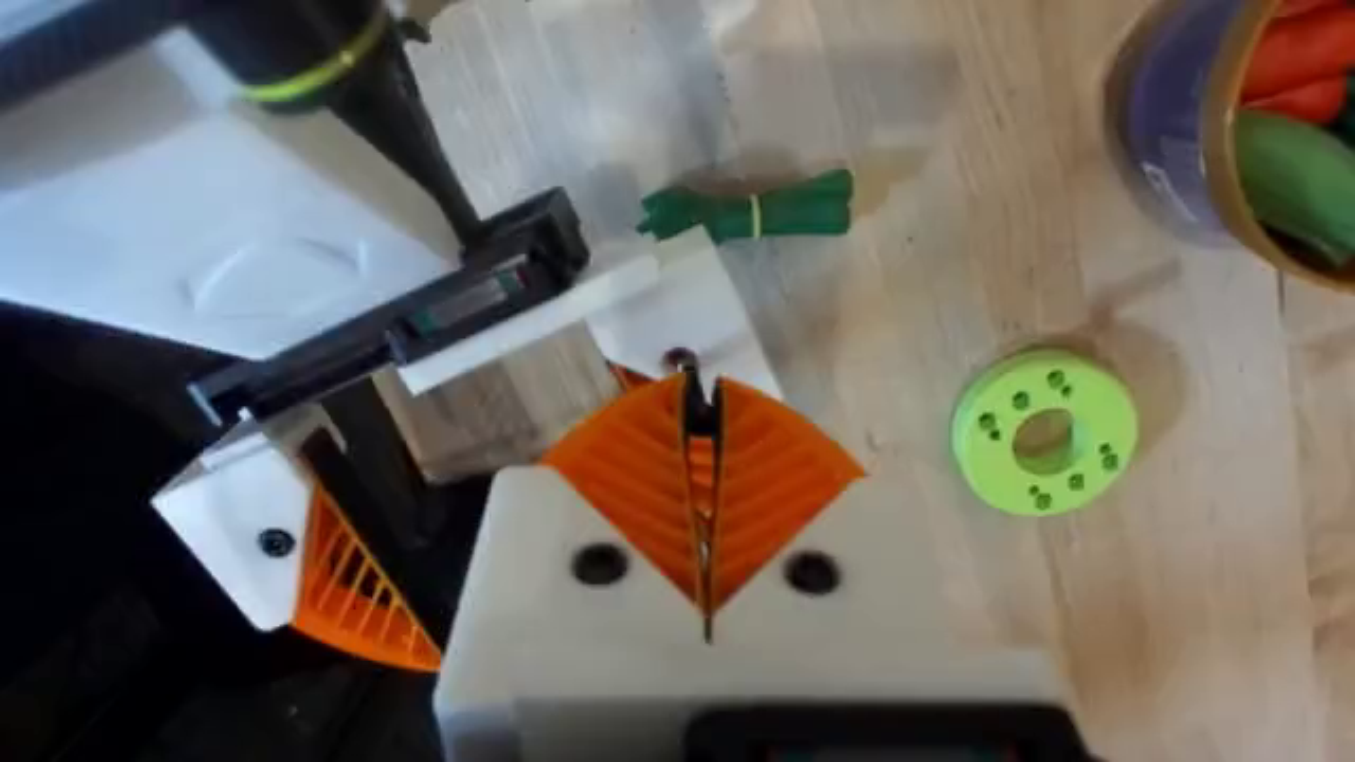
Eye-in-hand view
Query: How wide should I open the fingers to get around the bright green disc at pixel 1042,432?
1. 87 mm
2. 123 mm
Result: 1. 87 mm
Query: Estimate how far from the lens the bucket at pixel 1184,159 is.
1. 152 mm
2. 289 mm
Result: 2. 289 mm
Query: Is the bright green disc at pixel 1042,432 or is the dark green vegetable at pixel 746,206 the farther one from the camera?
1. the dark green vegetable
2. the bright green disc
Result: 2. the bright green disc
